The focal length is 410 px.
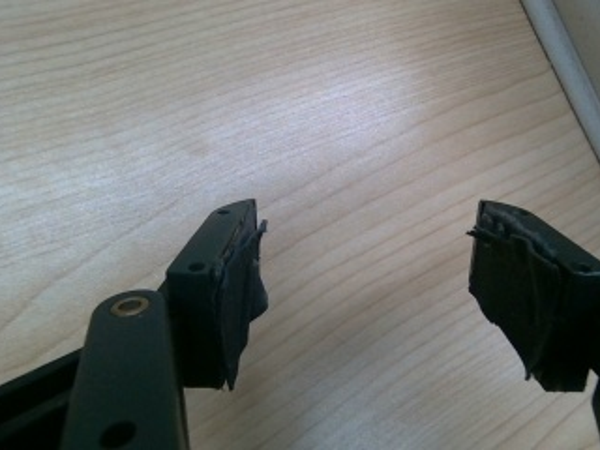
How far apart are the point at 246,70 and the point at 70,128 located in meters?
0.055

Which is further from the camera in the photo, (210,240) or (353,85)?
(353,85)

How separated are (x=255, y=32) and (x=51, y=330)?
108 millimetres

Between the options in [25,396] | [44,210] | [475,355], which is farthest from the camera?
[475,355]

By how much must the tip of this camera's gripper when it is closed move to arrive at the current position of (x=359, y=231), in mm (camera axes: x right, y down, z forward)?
(3, 0, 24)

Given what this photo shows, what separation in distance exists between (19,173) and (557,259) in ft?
0.441

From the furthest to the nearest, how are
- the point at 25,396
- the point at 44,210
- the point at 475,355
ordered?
the point at 475,355 → the point at 44,210 → the point at 25,396

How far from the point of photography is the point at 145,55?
0.128 meters

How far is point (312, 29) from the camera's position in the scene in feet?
0.457

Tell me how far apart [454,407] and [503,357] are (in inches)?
1.01

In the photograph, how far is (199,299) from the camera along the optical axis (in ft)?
0.239

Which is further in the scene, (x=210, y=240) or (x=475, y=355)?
(x=475, y=355)

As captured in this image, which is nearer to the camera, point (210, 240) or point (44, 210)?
point (210, 240)

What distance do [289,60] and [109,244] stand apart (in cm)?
8.1

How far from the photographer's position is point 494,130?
0.150 metres

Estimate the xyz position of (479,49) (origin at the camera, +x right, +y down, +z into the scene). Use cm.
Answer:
(7.0, -6.8, 15.3)

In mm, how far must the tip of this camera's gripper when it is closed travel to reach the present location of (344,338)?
39

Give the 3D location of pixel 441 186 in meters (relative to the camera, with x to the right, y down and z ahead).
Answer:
(0.051, -0.014, 0.143)

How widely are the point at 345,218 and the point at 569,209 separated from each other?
0.305 feet

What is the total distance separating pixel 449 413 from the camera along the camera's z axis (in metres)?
0.134

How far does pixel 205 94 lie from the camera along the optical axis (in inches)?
5.11

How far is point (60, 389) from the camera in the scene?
68 millimetres

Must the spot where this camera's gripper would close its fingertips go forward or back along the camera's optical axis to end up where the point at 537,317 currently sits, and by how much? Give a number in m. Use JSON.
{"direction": "back", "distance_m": 0.035}

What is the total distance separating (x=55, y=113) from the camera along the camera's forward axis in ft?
0.397

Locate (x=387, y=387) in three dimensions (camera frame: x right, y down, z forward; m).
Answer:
(0.029, 0.053, 0.131)

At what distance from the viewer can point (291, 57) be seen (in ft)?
0.449

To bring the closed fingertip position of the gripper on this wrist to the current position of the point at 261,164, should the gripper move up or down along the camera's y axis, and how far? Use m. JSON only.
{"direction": "up", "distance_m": 0.021}
